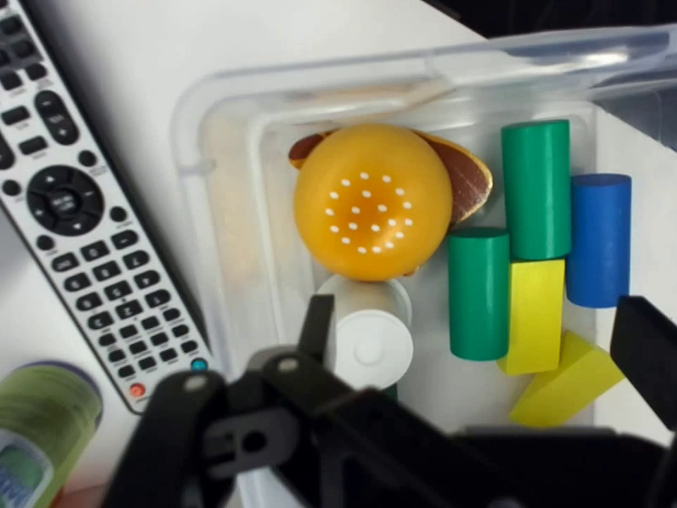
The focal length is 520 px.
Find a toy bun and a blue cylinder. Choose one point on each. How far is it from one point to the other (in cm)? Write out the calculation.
Toy bun: at (371, 205), depth ≈ 21.0 cm
Blue cylinder: at (599, 240), depth ≈ 23.8 cm
Gap in the image plane ≈ 10.5 cm
Depth gap = 23.8 − 21.0 = 2.8 cm
Total distance = √(gap in the image plane² + depth gap²) = √(10.5² + 2.8²) = 10.9 cm
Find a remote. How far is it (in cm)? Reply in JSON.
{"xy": [65, 201], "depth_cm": 20.8}
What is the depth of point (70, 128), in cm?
20.1
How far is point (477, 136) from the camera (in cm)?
24.3
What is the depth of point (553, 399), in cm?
27.3
